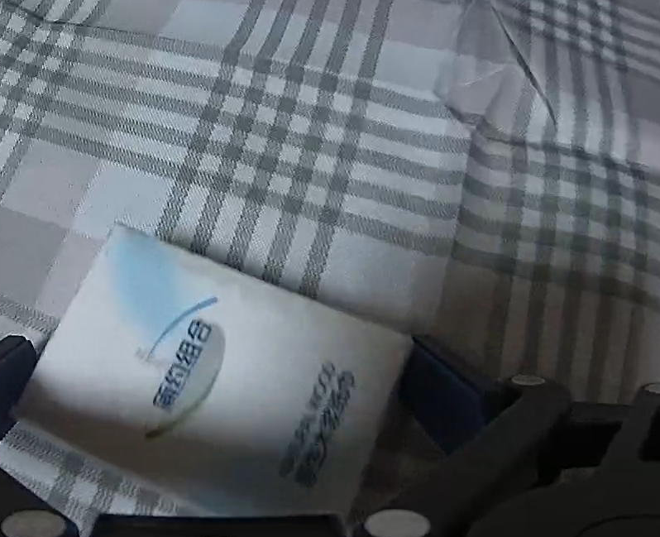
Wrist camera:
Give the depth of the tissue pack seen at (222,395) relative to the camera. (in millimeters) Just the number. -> 117
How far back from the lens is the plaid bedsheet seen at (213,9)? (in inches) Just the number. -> 7.3
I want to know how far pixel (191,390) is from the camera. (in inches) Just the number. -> 4.6
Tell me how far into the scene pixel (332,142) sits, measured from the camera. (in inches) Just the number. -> 6.8
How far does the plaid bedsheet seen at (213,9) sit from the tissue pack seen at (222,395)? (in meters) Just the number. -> 0.130
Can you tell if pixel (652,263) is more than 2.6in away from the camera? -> yes
